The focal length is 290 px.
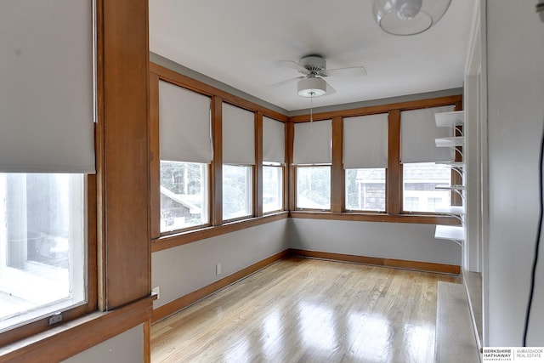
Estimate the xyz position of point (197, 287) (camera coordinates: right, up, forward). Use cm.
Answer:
(-86, -123, 339)

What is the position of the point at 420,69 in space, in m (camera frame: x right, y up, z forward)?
(1.67, 1.26, 3.29)

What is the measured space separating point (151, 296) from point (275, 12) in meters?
2.01

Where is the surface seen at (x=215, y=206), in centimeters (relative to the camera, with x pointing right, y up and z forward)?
(-71, -31, 369)

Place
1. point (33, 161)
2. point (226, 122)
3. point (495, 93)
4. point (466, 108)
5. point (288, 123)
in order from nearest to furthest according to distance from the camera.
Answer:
point (33, 161) < point (495, 93) < point (466, 108) < point (226, 122) < point (288, 123)

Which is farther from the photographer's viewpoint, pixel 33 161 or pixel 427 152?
pixel 427 152

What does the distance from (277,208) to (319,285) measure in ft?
5.71

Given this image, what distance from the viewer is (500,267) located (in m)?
1.14

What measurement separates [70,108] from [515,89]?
4.98 ft

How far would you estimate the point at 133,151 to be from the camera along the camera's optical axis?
1.32m

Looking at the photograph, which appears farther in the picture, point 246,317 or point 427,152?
point 427,152

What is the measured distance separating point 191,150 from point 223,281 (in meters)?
1.73

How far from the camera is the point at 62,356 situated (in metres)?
1.06

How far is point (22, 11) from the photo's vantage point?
976 mm

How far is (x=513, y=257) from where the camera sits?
3.02 ft

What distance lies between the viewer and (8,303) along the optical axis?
1.02 metres

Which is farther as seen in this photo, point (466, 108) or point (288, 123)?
point (288, 123)

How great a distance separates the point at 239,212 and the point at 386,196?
7.67 ft

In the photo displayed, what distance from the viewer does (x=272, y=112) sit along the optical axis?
16.1 feet

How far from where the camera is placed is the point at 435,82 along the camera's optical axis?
378cm

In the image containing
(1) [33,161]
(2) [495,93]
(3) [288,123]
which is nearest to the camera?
(1) [33,161]

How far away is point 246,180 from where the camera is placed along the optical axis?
14.7ft

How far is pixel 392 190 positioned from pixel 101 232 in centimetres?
425
